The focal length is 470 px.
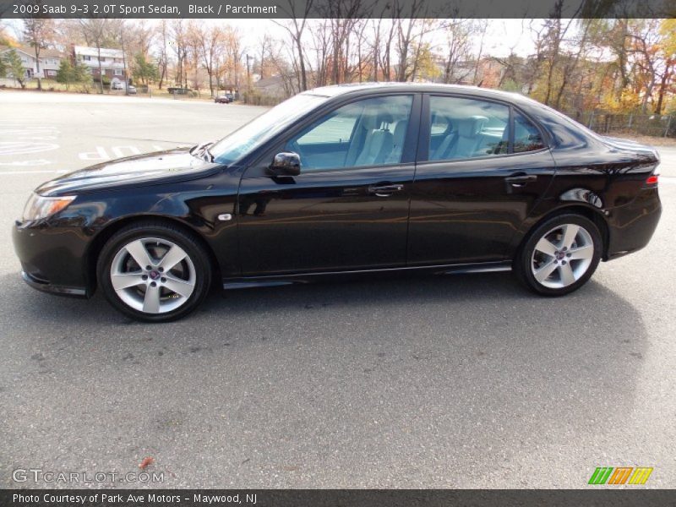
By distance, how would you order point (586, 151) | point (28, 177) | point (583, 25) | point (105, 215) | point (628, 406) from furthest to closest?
point (583, 25) > point (28, 177) > point (586, 151) > point (105, 215) > point (628, 406)

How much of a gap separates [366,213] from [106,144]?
11951mm

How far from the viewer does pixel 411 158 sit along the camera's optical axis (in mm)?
3457

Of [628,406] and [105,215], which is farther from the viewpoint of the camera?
[105,215]

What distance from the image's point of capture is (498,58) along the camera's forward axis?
35.6 m

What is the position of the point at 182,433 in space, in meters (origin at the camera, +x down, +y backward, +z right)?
(0.87, -2.28, -0.75)

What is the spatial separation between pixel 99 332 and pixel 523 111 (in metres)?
3.55

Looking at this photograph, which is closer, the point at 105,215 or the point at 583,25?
the point at 105,215

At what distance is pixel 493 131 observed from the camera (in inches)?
144

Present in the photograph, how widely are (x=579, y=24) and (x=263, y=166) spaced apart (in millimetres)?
34578

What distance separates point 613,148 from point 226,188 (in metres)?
3.13

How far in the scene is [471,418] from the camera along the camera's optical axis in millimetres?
2434

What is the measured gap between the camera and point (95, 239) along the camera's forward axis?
3.16 m

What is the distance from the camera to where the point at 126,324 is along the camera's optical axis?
3.31m

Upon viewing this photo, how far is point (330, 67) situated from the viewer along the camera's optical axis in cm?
4066

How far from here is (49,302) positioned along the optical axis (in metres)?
3.58

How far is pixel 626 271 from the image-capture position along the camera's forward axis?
4.52 meters

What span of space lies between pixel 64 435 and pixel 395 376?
5.67ft

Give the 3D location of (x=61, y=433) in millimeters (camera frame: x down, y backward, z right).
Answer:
(859, -2248, -1323)

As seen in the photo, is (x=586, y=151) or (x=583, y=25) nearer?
(x=586, y=151)

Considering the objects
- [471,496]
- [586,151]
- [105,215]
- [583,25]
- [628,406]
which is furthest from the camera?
[583,25]

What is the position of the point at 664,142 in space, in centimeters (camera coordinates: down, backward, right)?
(-559, -2367, 1644)

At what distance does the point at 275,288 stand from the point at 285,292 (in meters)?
0.13
